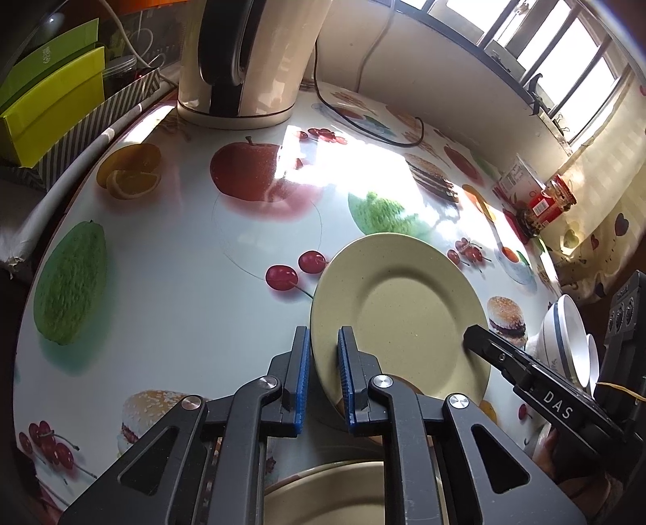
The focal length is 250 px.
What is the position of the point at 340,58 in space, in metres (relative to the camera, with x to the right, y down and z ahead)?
(0.036, -0.404, 0.341)

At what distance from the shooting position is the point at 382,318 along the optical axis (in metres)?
0.146

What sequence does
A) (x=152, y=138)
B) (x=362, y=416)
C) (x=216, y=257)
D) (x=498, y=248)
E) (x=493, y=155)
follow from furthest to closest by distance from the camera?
(x=493, y=155)
(x=498, y=248)
(x=152, y=138)
(x=216, y=257)
(x=362, y=416)

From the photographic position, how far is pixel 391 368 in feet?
0.441

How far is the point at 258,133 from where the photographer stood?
0.218 m

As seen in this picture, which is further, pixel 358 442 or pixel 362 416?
pixel 358 442

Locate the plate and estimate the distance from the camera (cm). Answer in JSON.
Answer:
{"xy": [404, 319], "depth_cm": 15.0}

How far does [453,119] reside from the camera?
0.415 m

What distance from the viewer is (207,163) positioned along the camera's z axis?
0.179 meters

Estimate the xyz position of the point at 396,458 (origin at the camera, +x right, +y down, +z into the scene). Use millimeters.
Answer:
(18, 46, 46)

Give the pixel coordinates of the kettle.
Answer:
[250,61]

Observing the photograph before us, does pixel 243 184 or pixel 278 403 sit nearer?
pixel 278 403

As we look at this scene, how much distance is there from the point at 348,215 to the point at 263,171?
0.081 meters

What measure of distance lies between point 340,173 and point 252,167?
83mm

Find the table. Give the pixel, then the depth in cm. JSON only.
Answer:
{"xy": [182, 291], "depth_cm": 13.0}

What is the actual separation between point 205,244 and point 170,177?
2.92 inches

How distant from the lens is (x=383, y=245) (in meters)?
0.159

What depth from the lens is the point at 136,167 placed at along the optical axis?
0.506 ft

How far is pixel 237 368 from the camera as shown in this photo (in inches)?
4.84

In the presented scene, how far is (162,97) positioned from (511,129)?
28.10 inches
